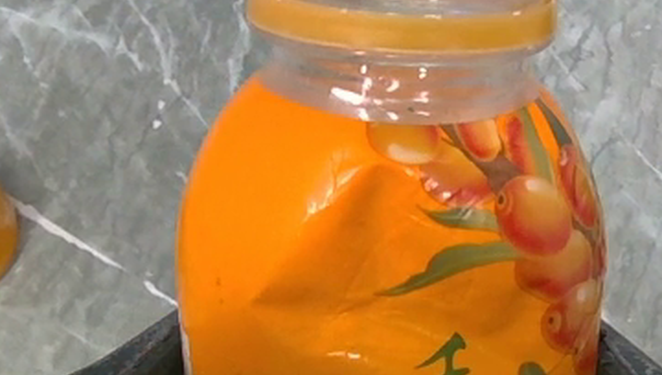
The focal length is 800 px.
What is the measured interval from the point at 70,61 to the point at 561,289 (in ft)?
1.219

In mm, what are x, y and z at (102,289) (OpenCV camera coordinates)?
(-105, 48, 384)

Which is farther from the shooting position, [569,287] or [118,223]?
[118,223]

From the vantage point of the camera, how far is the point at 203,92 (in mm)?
419

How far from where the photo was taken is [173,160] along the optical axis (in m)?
0.407

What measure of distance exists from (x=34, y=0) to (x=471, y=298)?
0.396m

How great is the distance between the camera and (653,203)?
0.403 m

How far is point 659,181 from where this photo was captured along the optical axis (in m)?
0.407

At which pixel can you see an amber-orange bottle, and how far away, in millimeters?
(388, 261), 91 millimeters

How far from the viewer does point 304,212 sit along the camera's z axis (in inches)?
3.63

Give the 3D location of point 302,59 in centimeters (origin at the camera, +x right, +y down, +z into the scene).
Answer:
(-0.3, -1.5, 9.7)

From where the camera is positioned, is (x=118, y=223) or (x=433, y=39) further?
(x=118, y=223)

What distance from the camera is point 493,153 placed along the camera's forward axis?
0.303 feet

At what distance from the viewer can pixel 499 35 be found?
0.298ft

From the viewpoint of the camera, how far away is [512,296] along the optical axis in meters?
0.094

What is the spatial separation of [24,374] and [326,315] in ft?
1.036

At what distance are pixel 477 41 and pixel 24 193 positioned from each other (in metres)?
0.349

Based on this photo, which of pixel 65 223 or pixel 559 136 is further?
pixel 65 223
